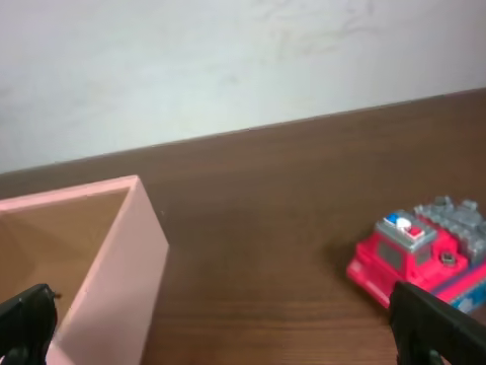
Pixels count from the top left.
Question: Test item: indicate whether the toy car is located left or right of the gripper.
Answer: Right

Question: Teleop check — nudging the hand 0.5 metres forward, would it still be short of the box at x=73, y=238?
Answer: No

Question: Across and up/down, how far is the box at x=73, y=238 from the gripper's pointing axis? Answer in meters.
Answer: Left by 0.170 metres, down by 0.155 metres

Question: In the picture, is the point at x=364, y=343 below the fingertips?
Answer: Yes

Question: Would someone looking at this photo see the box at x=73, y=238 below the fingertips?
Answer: No

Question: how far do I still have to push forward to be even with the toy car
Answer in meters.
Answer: ~0.115 metres

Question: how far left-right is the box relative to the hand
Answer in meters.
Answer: Left by 0.170 metres

